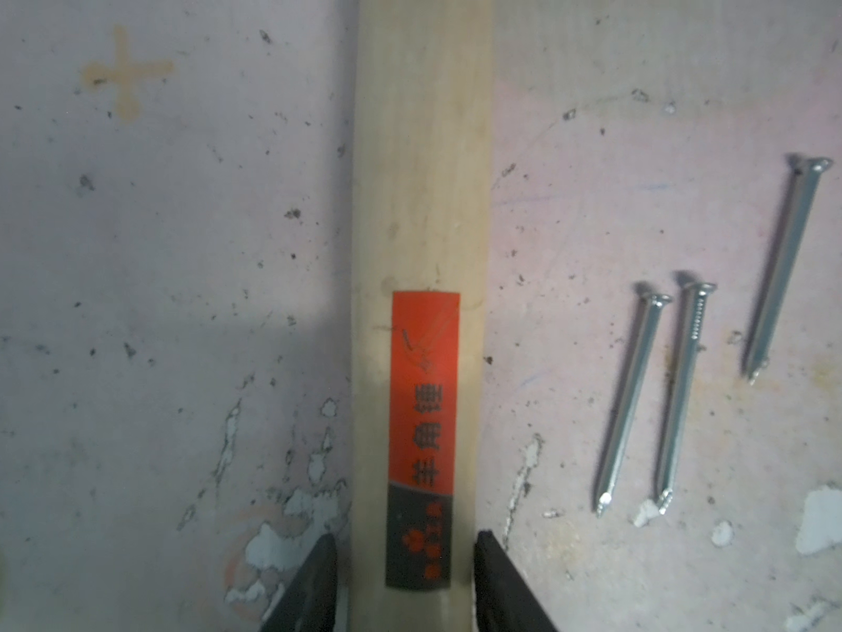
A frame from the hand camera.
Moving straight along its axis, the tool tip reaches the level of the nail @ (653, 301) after 3.0 cm.
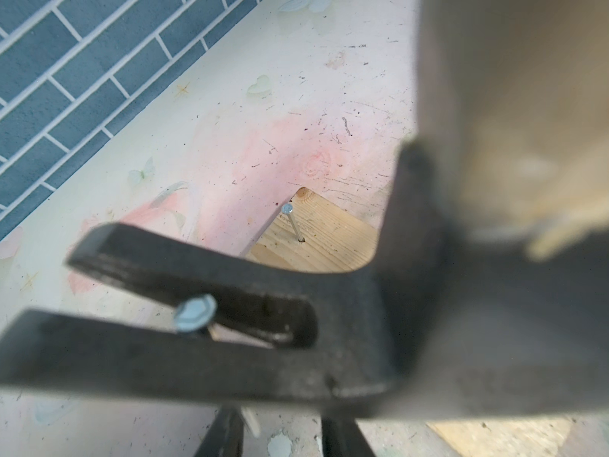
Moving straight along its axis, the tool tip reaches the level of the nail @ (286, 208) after 13.2 cm.
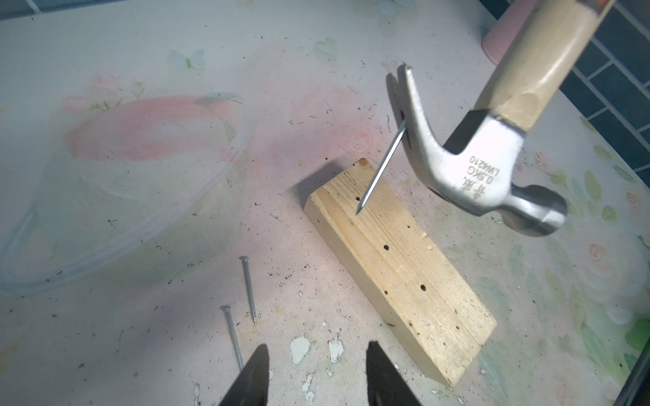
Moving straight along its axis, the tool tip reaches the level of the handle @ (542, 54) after 7.0 cm.
